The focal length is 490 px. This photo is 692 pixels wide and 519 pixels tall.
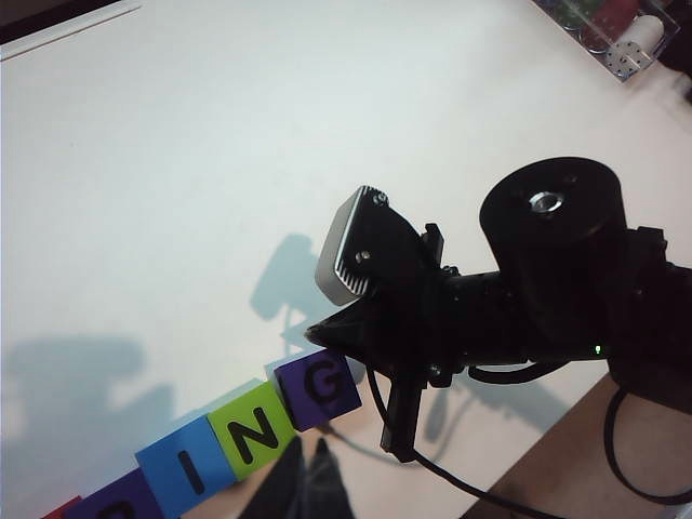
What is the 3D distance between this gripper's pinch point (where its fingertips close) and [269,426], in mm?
276

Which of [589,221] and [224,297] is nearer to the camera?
[589,221]

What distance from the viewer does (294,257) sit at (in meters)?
0.443

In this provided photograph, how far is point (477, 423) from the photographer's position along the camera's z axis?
1.444 ft

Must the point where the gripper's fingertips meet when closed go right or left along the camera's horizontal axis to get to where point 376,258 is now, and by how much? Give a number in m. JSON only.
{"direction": "right", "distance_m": 0.021}

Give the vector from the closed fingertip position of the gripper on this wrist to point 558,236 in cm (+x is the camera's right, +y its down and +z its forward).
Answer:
(9.6, -4.8, 11.4)

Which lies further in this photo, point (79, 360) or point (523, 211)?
point (79, 360)

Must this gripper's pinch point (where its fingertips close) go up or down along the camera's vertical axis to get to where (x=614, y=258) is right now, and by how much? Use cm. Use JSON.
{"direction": "up", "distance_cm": 3.9}

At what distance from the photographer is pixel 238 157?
45.6cm

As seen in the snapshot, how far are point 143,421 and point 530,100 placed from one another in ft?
1.637

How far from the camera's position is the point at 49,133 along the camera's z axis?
424mm

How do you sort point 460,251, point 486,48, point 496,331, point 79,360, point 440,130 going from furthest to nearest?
point 486,48 → point 440,130 → point 460,251 → point 79,360 → point 496,331

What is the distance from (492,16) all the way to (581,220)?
451 mm

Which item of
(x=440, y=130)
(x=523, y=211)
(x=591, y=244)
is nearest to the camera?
(x=591, y=244)

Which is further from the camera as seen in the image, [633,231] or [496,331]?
[496,331]

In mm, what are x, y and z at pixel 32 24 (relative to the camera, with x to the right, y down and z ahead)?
(-293, -215, 445)

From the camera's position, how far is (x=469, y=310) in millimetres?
286

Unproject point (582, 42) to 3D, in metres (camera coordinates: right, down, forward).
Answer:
(0.270, -0.259, 0.586)

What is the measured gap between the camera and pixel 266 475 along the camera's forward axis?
39.1 centimetres

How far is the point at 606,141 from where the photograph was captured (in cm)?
55.9

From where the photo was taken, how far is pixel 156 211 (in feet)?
1.400

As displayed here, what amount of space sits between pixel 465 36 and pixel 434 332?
1.315ft

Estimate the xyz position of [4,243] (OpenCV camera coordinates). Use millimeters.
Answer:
(-280, -14, 393)

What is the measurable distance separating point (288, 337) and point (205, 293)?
0.260 ft

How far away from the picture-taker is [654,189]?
556 mm

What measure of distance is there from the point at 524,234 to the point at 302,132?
30.9 cm

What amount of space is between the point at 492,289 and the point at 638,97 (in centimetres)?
45.0
